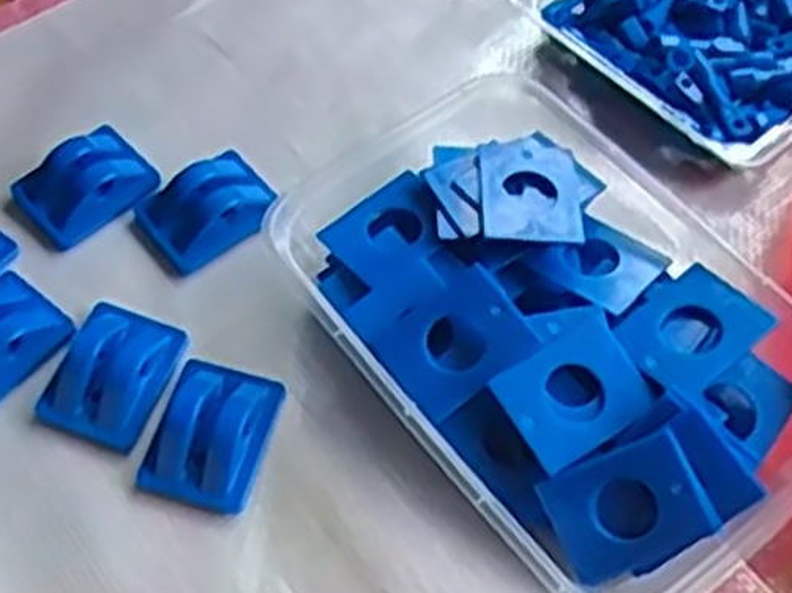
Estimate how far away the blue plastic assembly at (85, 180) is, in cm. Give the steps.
Edge pixels: (30, 229), (132, 146)
Actual size ~ 4.6 cm
Size in the image = sqrt((132 - 30)**2 + (229 - 146)**2) = 132 px
Focal length ~ 1150 px
Depth = focal length * actual size / size in the image = 1150 * 4.6 / 132 = 40.1 cm
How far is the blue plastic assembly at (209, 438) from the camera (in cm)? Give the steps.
Edge pixels: (237, 370), (186, 506)
Actual size ~ 4.5 cm
Size in the image = sqrt((237 - 186)**2 + (506 - 370)**2) = 145 px
Depth = focal length * actual size / size in the image = 1150 * 4.5 / 145 = 35.7 cm
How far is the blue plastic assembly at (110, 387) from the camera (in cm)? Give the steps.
Edge pixels: (142, 316), (78, 439)
Actual size ~ 4.4 cm
Size in the image = sqrt((142 - 78)**2 + (439 - 316)**2) = 139 px
Depth = focal length * actual size / size in the image = 1150 * 4.4 / 139 = 36.4 cm
